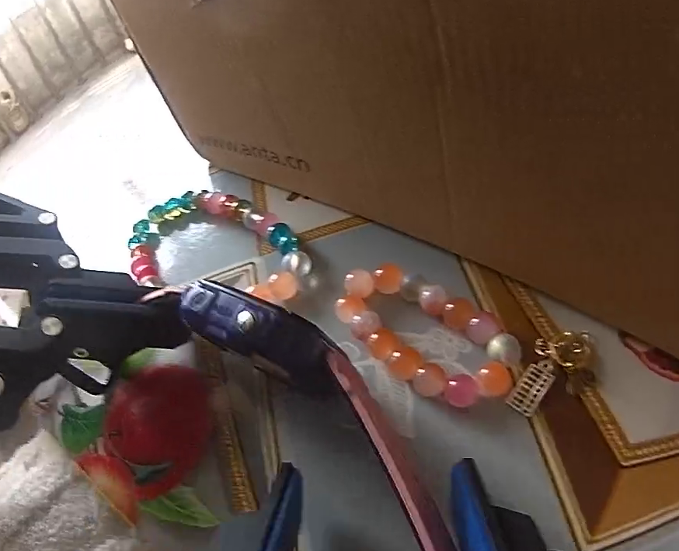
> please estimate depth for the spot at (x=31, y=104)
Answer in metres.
That's 2.04 m.
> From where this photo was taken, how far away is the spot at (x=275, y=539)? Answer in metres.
The camera is 0.09 m from the spot at (x=275, y=539).
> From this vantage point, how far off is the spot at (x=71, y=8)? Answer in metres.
Looks like 1.90 m.
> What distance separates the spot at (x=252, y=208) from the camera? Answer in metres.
It's 0.22 m away.
